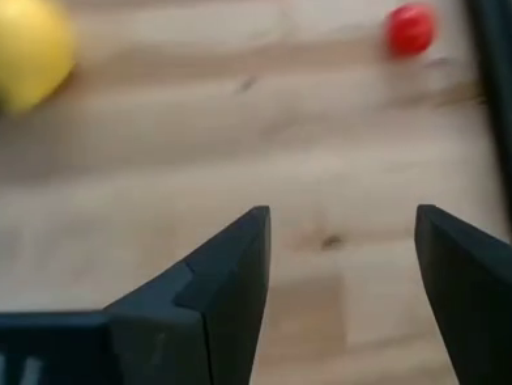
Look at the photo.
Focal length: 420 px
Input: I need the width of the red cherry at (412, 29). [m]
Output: 0.026 m
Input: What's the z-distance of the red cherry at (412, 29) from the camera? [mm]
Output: 213 mm
